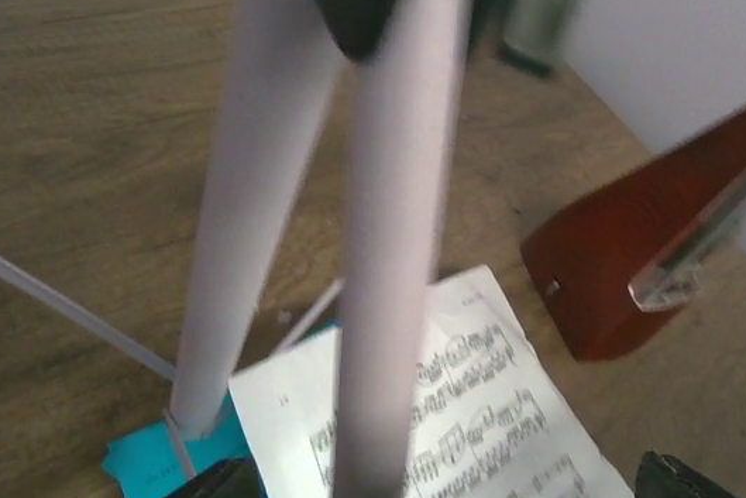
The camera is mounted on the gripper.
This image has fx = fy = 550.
If you ran np.fliplr on the photo, which side would the metronome at x=615, y=261 appear on, left or right?
Answer: left
Could the gripper sweep through the whole right half of the photo and hit the metronome at x=615, y=261?
Answer: yes
Suppose the metronome at x=615, y=261 were placed in the thin metal rod at x=405, y=114's spot. Would it appear smaller in the camera image than it does now?
Answer: no
In a depth map from this camera where larger values mean farther, would the thin metal rod at x=405, y=114 have a smaller value than the metronome at x=615, y=261?
Answer: yes
